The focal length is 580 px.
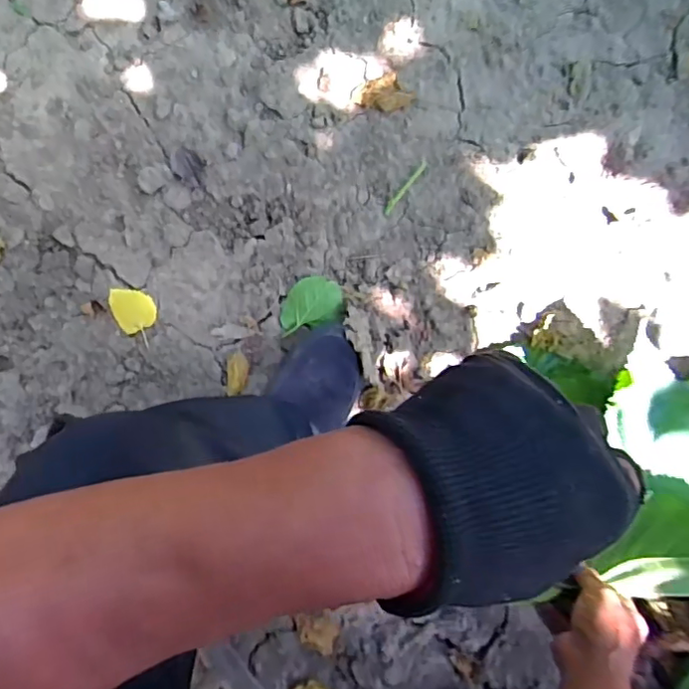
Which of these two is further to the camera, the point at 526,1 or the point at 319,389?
the point at 526,1

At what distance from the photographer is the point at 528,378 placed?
0.241 meters

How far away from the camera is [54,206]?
733 millimetres

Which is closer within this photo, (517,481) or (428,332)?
(517,481)

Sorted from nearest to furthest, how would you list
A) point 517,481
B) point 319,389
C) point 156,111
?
point 517,481
point 319,389
point 156,111

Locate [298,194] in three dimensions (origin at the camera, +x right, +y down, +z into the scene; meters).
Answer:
(-0.058, -0.189, 0.713)

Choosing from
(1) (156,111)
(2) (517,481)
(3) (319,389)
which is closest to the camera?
(2) (517,481)

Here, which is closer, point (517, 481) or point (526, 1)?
point (517, 481)

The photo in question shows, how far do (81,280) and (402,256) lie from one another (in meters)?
0.413

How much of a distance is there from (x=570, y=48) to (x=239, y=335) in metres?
0.572

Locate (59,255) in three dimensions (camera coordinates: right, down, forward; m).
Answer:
(-0.376, -0.118, 0.734)

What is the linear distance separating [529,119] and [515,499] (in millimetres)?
650

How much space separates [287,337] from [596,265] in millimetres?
395

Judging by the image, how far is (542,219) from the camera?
2.352ft

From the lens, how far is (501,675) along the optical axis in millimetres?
715

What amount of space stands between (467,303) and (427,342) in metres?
0.068

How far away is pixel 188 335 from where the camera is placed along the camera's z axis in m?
0.725

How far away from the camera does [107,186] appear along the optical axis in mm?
733

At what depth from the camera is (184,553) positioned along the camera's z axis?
0.193 meters

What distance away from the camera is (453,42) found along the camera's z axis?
2.403 feet

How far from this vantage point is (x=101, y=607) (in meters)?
0.196

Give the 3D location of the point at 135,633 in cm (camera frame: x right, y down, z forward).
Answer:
(-7.0, 9.6, 19.6)

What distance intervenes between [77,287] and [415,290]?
0.432m
